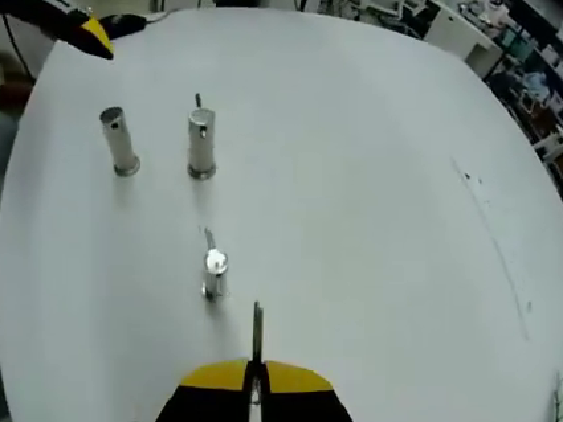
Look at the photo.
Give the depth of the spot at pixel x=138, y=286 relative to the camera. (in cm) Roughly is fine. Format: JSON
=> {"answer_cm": 18}
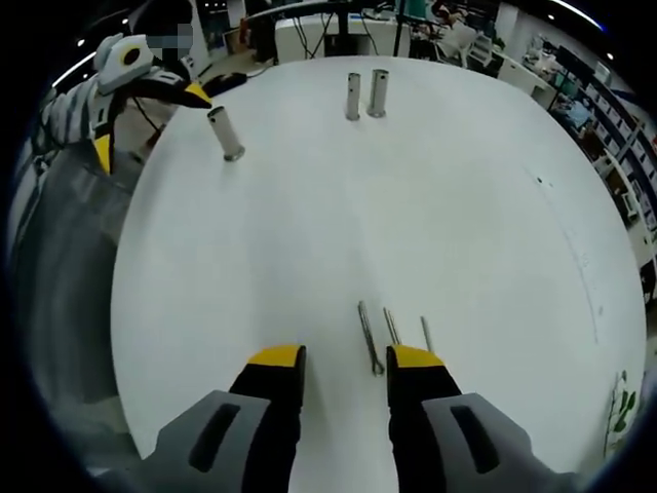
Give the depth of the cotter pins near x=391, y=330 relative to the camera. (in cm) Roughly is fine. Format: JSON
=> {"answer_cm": 14}
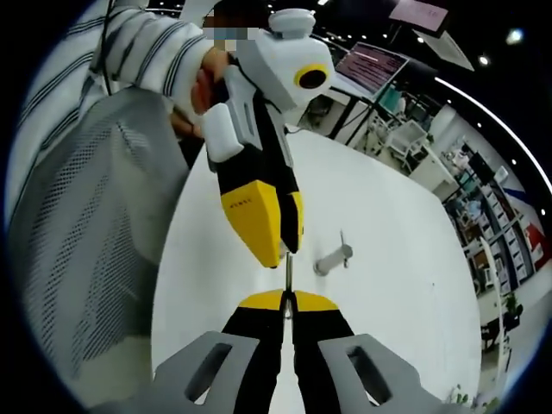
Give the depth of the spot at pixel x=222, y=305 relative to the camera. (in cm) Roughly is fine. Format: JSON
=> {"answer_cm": 18}
